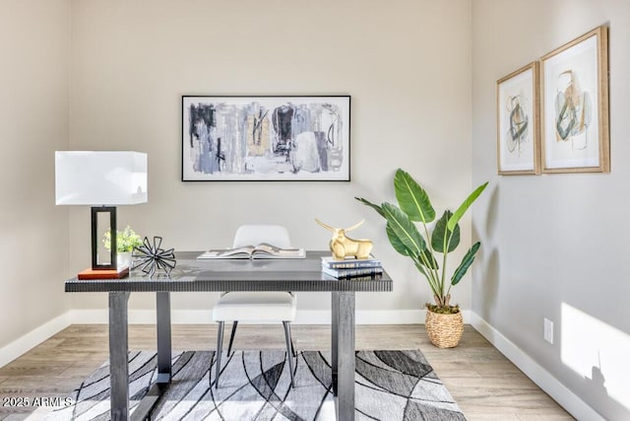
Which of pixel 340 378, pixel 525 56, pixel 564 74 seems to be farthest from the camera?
pixel 525 56

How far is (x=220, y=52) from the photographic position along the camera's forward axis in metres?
3.65

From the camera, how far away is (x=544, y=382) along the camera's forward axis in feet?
8.18

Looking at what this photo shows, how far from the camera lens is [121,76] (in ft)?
12.0

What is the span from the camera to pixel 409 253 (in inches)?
129

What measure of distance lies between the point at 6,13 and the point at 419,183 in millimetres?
3120

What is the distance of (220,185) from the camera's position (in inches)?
144

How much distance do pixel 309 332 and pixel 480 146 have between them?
77.2 inches

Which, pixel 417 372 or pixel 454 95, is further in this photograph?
pixel 454 95

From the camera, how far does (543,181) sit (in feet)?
8.35

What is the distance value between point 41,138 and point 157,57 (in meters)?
1.07

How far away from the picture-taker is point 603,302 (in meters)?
2.02

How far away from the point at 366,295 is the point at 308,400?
1.45 m

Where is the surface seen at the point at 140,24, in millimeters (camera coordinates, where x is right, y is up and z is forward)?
(-1412, 1504, 3643)

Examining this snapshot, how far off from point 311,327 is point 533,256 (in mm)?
1744

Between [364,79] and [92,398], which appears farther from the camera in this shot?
[364,79]

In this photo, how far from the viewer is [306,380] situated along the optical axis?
260 centimetres

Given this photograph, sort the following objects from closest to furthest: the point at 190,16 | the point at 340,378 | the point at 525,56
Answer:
the point at 340,378 → the point at 525,56 → the point at 190,16

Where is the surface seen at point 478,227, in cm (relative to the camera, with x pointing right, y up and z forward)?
(128, -13, 352)

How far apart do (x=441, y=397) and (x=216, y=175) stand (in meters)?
2.31

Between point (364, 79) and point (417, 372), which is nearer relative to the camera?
point (417, 372)

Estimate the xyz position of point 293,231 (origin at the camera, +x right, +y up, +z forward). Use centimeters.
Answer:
(-17, -17, 369)

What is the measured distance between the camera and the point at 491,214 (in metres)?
3.28
